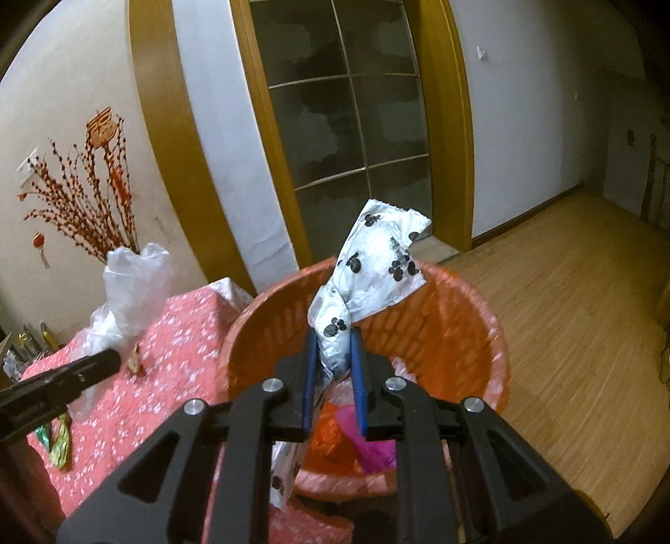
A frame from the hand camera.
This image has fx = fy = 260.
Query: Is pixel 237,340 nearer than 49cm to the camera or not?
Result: Yes.
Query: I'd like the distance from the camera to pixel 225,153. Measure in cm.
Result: 72.1cm.
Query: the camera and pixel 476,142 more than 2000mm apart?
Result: No.
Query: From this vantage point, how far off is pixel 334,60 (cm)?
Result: 90.4cm.
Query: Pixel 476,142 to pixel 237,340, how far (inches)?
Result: 57.1in.
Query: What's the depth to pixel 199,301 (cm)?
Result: 34.7cm.
